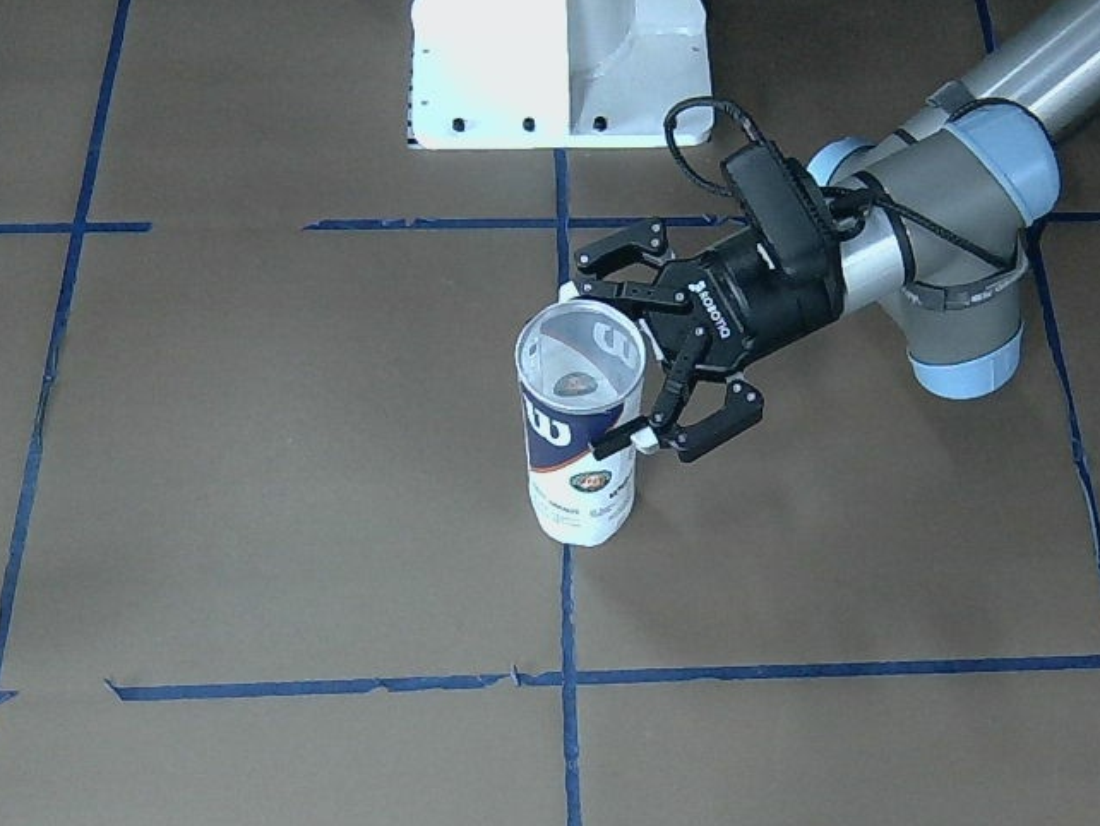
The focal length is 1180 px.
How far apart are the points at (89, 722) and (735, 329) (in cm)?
51.1
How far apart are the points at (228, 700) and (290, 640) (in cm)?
5.8
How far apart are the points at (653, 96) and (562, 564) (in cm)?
45.2
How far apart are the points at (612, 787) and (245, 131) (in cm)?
64.8
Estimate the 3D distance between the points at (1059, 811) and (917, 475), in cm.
26.8
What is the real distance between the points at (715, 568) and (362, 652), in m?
0.262
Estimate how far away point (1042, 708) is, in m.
0.842
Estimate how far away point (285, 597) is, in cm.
84.8
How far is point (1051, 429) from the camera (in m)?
0.934
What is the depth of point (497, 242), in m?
0.987
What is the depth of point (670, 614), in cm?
85.4
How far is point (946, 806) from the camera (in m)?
0.811
